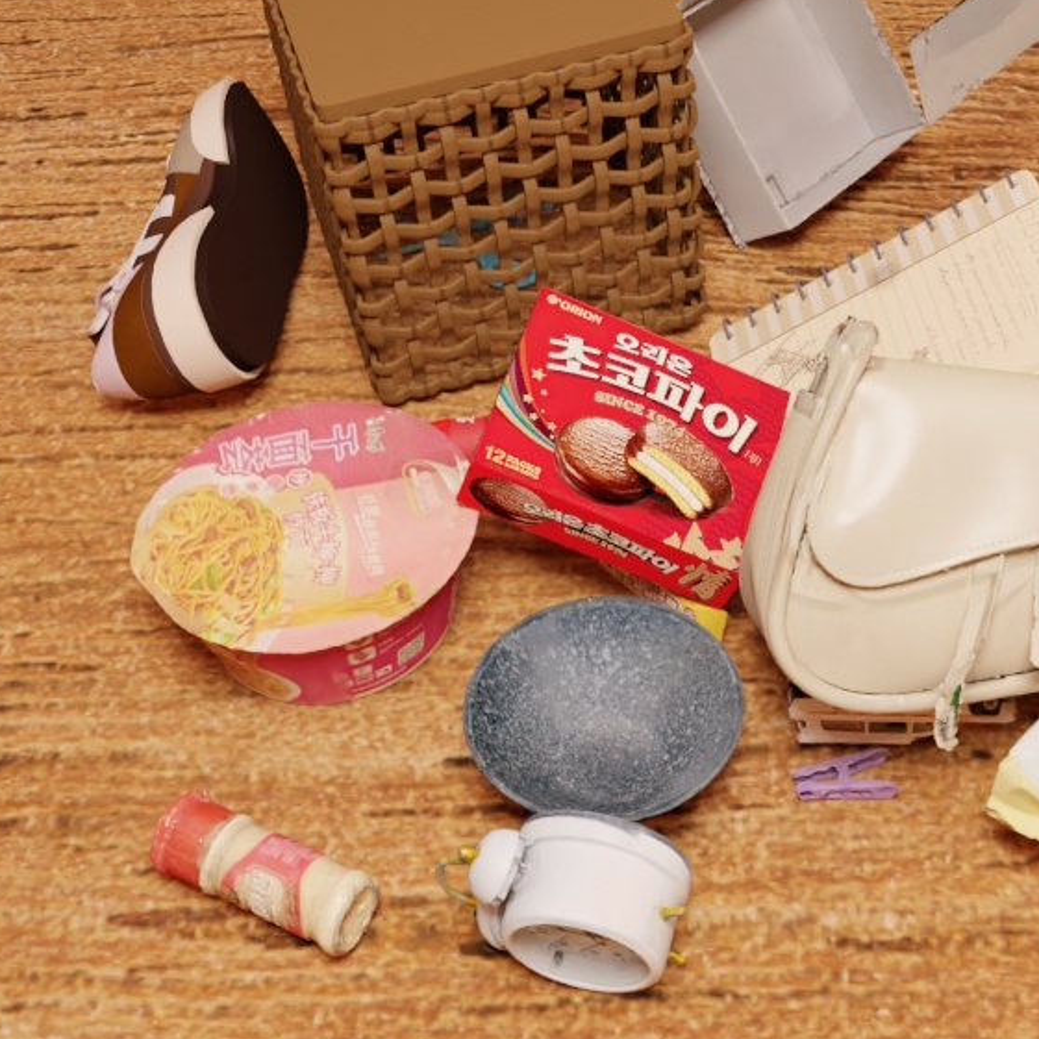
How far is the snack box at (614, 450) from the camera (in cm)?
92.1
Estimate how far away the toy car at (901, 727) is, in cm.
85.6
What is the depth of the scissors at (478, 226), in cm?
117.0
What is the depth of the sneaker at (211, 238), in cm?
112.2
